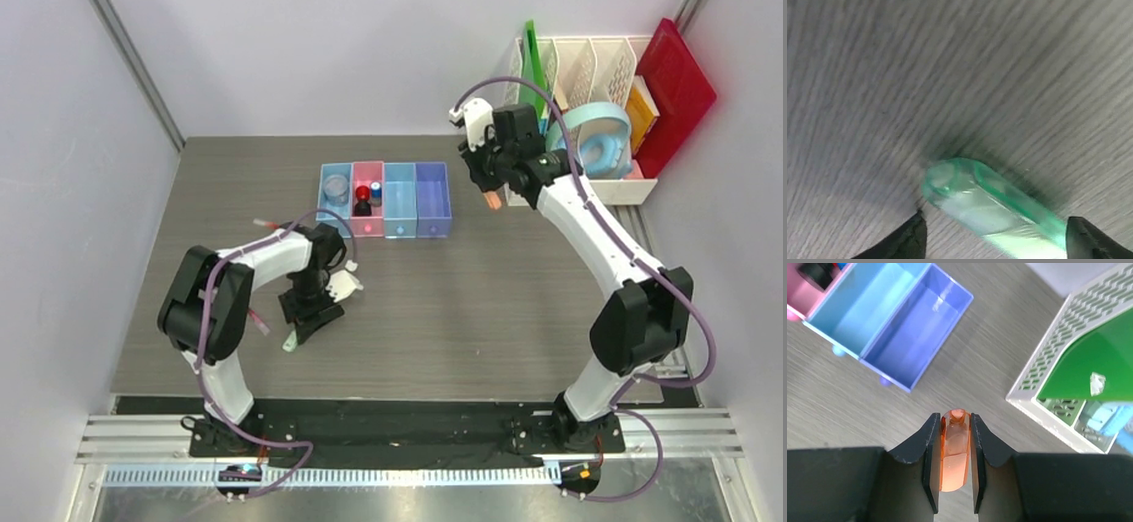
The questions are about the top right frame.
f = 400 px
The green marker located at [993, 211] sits 12 centimeters from the camera.
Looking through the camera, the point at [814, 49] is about 8 centimeters away.
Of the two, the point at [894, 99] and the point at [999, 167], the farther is the point at [999, 167].
